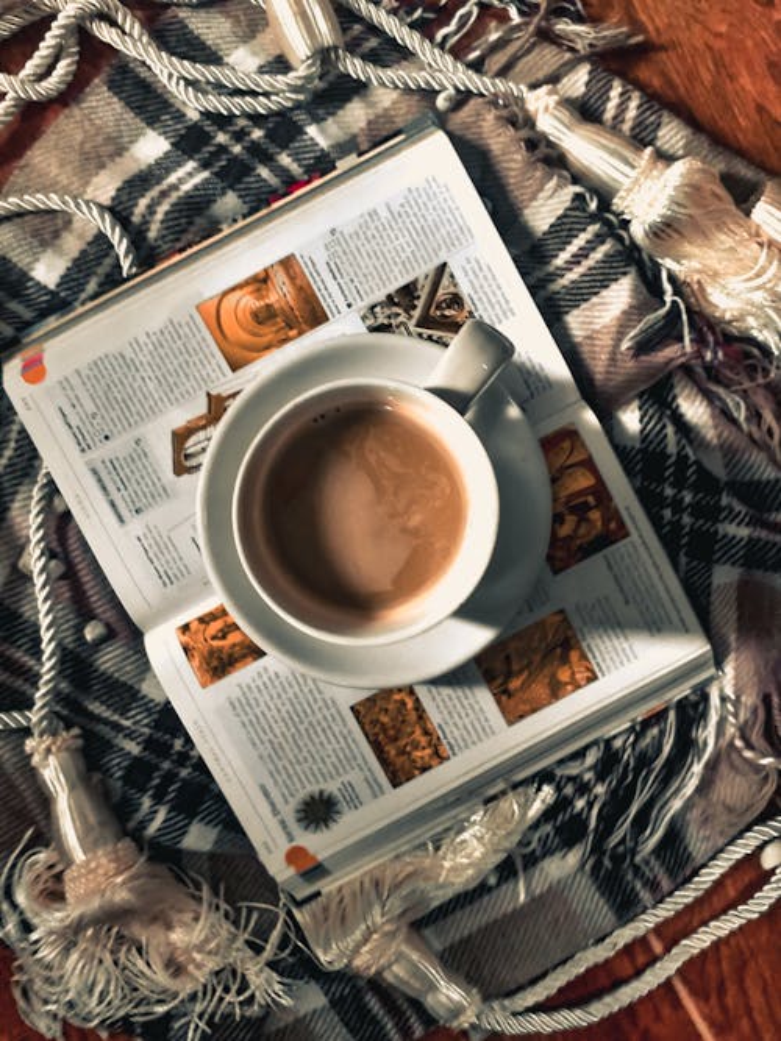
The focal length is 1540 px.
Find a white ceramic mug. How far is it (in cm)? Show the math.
Pixel: (441, 429)
Endpoints: (288, 620), (497, 333)
Apparent size = √((497 - 288)² + (620 - 333)²) = 355 px
Physical size ≈ 13.7 cm
Distance = focal length × physical size / apparent size = 1540 × 13.7 / 355 = 59.4 cm
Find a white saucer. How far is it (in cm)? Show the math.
Pixel: (502, 564)
Endpoints: (233, 405), (508, 617)
Apparent size = √((508 - 233)² + (617 - 405)²) = 347 px
Physical size ≈ 13.8 cm
Distance = focal length × physical size / apparent size = 1540 × 13.8 / 347 = 61.2 cm
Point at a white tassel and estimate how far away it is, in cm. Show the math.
Pixel: (413, 893)
Endpoints: (328, 968), (547, 787)
Apparent size = √((547 - 328)² + (968 - 787)²) = 284 px
Physical size ≈ 12.1 cm
Distance = focal length × physical size / apparent size = 1540 × 12.1 / 284 = 65.6 cm
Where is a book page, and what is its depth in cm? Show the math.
Pixel: (456, 718)
Endpoints: (222, 784), (672, 573)
Apparent size = √((672 - 222)² + (784 - 573)²) = 497 px
Physical size ≈ 21.2 cm
Distance = focal length × physical size / apparent size = 1540 × 21.2 / 497 = 65.7 cm
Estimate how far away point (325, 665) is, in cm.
60.4
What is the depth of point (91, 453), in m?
0.66
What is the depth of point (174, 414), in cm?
66.1
